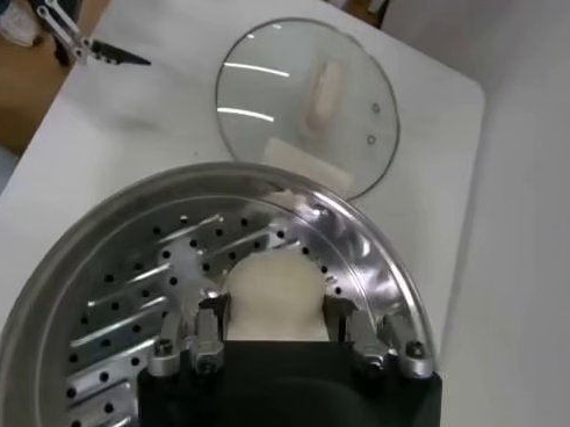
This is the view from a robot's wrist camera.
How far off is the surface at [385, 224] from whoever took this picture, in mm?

562 mm

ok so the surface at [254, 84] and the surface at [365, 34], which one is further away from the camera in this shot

the surface at [365, 34]

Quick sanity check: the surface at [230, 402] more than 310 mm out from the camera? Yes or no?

no

